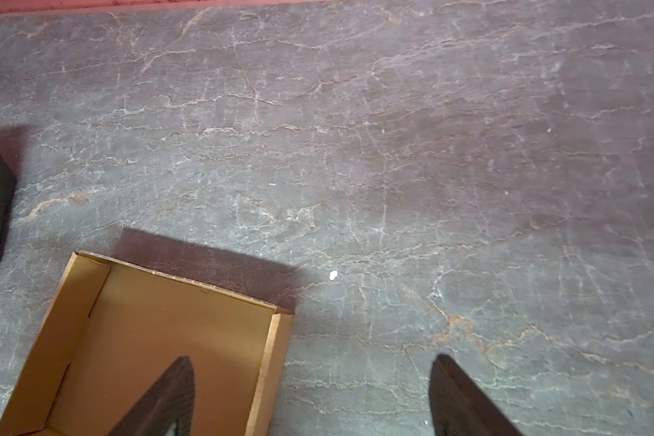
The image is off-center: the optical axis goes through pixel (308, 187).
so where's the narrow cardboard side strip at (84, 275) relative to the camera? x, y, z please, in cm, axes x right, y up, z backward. (-20.3, -7.8, -30.8)
